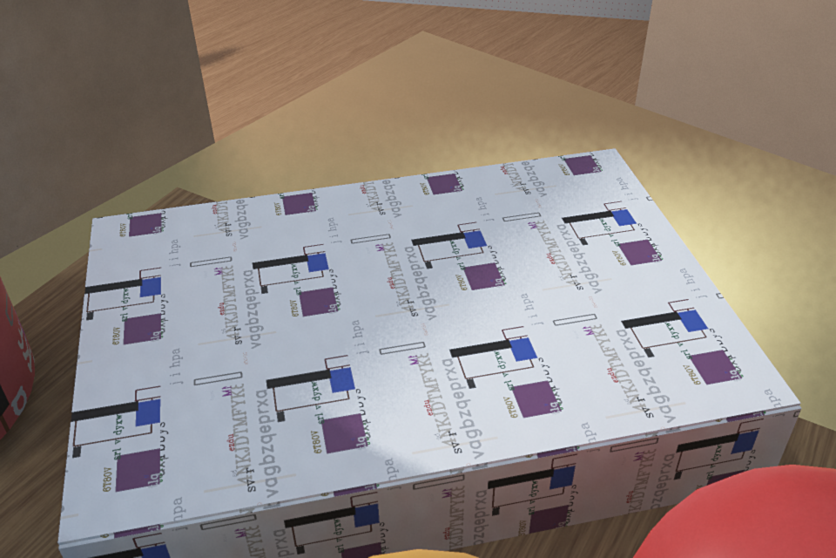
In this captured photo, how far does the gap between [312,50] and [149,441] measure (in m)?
2.391

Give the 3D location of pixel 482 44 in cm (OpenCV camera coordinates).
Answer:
(18.4, -67.3, 251.4)

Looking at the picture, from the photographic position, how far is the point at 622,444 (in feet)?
0.744

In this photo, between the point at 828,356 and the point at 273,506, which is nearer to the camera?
the point at 273,506

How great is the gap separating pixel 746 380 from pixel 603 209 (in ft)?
0.276

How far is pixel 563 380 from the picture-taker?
24.2cm

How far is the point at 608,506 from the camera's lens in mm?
245

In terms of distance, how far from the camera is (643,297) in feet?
0.876

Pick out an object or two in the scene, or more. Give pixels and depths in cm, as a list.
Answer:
- book (404, 368): 24.6 cm

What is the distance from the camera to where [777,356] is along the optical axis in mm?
297

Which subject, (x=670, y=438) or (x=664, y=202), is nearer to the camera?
(x=670, y=438)

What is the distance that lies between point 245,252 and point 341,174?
10.6 centimetres

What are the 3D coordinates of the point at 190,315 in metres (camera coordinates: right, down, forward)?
(-0.069, 0.011, 0.264)

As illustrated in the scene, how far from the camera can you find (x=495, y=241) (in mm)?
289

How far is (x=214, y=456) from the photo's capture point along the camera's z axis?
0.733ft

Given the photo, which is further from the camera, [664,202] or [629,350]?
[664,202]

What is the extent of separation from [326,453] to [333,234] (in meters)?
0.091

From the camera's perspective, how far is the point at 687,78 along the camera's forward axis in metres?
1.849
